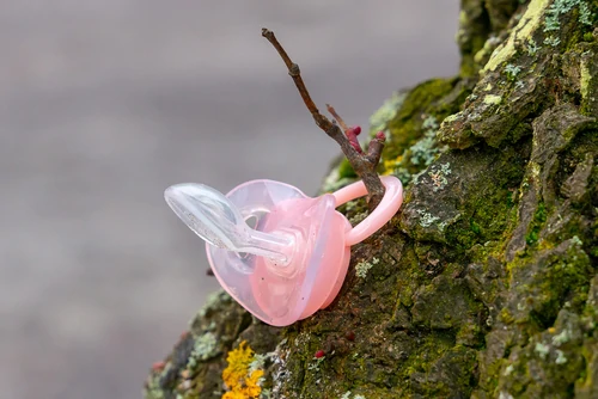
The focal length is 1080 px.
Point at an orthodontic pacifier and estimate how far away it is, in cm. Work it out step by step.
Position in the image: (279, 240)
Edge pixels: (178, 216), (384, 223)
Size in the image = sqrt((384 - 178)**2 + (223 - 216)**2) = 206 px
Actual size ~ 5.3 cm
Depth = focal length * actual size / size in the image = 1080 * 5.3 / 206 = 27.8 cm
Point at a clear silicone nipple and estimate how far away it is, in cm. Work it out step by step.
Position in the image: (224, 222)
Edge pixels: (166, 190), (287, 258)
Size in the image = sqrt((287 - 166)**2 + (258 - 190)**2) = 139 px
Actual size ~ 3.5 cm
Depth = focal length * actual size / size in the image = 1080 * 3.5 / 139 = 27.2 cm
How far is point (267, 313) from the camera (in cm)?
28.6
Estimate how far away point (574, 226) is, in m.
0.25
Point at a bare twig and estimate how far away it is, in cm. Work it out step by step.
Position in the image: (336, 133)
Edge pixels: (262, 30), (382, 195)
Size in the image = sqrt((382 - 262)**2 + (195 - 30)**2) = 204 px
Actual size ~ 5.5 cm
Depth = focal length * actual size / size in the image = 1080 * 5.5 / 204 = 29.1 cm
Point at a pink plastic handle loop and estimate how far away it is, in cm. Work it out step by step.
Position in the image: (378, 213)
Edge pixels: (345, 235), (398, 179)
Size in the image = sqrt((398 - 345)**2 + (235 - 179)**2) = 77 px
Actual size ~ 2.0 cm
Depth = focal length * actual size / size in the image = 1080 * 2.0 / 77 = 28.1 cm
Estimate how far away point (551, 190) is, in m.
0.26
